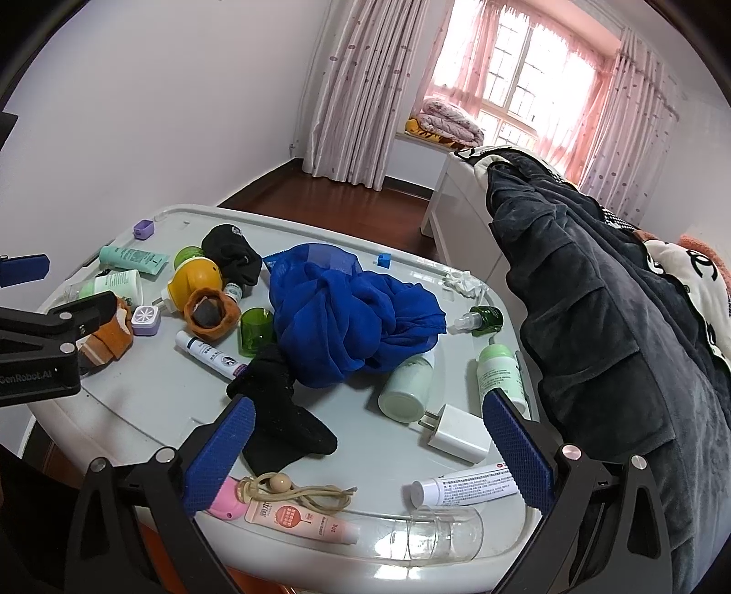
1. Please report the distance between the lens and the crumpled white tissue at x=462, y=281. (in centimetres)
41.4 cm
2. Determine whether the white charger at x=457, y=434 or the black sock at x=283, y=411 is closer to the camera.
the black sock
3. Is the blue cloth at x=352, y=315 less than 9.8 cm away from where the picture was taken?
no
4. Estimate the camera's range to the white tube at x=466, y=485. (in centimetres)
18.5 cm
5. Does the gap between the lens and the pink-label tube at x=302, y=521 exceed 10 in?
no
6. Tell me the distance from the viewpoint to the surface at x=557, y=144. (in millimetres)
1892 mm
